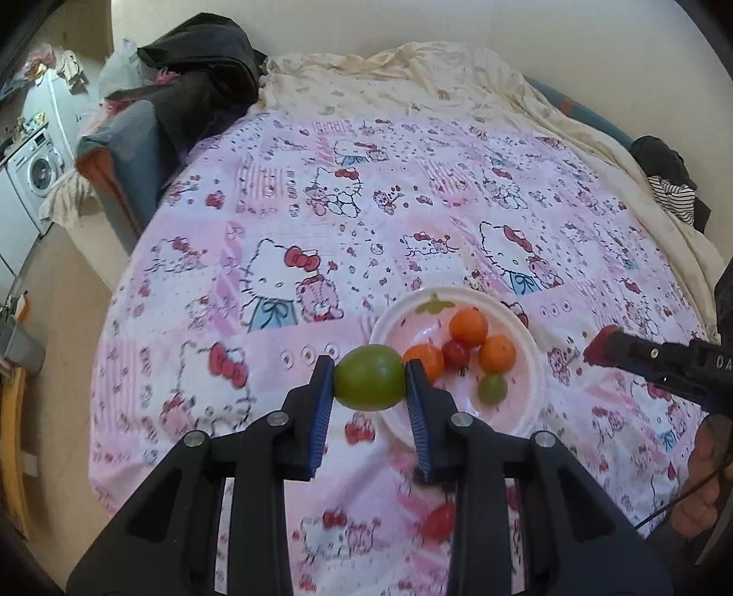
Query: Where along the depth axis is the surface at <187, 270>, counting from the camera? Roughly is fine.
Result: 28 cm
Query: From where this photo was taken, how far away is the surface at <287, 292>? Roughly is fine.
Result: 29 cm
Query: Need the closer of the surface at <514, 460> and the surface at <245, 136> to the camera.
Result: The surface at <514, 460>
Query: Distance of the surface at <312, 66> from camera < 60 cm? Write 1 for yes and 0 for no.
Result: 0
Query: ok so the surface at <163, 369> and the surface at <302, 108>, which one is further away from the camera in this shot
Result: The surface at <302, 108>
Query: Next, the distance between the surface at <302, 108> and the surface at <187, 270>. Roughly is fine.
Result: 69 cm
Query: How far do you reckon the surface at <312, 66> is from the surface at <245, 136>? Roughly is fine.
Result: 91 cm
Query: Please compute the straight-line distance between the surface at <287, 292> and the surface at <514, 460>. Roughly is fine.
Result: 27 cm
